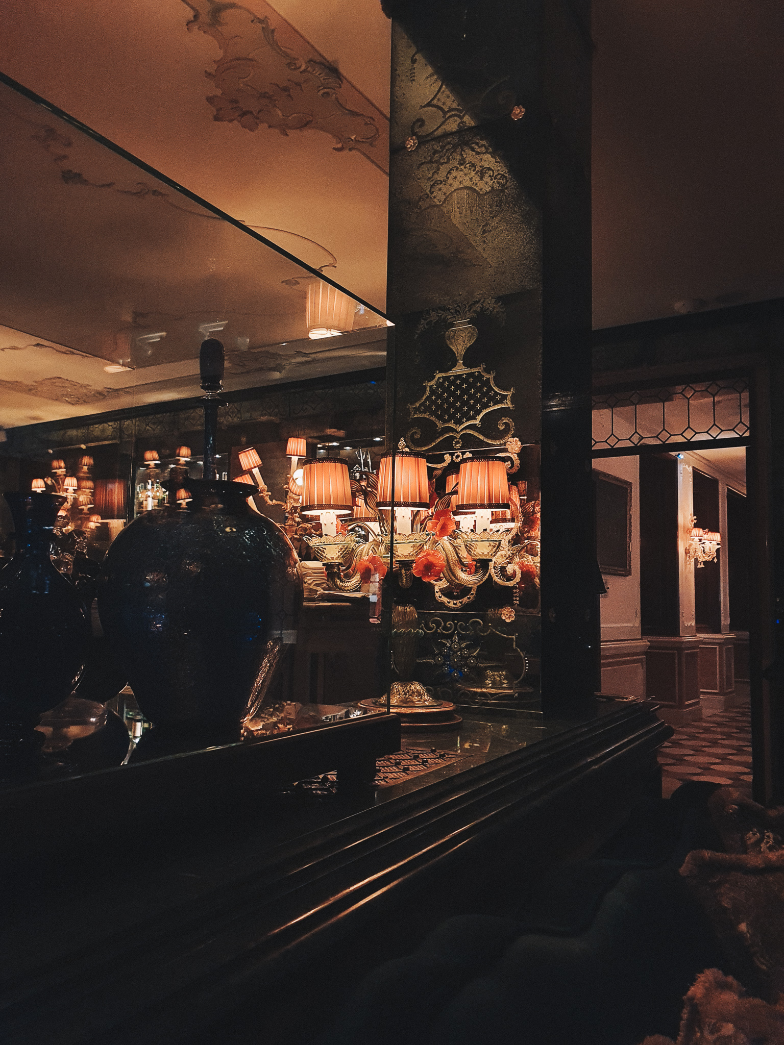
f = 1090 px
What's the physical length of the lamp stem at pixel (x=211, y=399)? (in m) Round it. 0.25 meters
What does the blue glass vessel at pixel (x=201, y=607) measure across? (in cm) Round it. 35 centimeters
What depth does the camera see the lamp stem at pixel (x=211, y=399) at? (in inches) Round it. 76 inches
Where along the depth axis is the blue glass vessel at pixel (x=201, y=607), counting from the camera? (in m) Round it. 1.88 meters
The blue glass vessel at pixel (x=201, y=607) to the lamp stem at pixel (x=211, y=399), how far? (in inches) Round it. 14 inches
